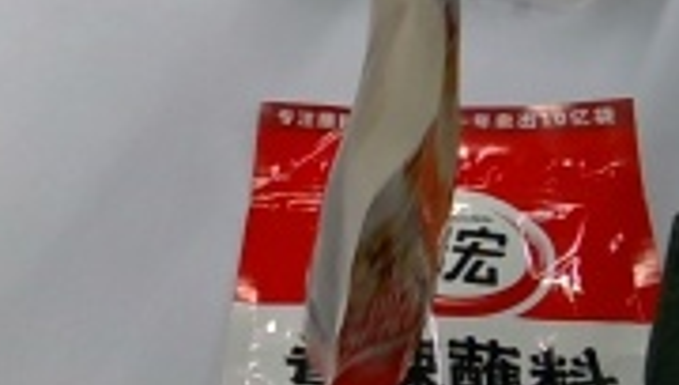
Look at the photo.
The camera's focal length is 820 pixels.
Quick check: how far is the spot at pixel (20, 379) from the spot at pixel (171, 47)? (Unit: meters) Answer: 0.192
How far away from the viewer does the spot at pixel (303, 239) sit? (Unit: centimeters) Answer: 33.7
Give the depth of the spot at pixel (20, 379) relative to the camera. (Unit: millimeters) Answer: 296
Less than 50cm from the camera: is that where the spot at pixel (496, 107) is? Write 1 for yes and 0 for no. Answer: 1
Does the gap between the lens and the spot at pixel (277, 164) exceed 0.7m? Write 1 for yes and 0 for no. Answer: 0
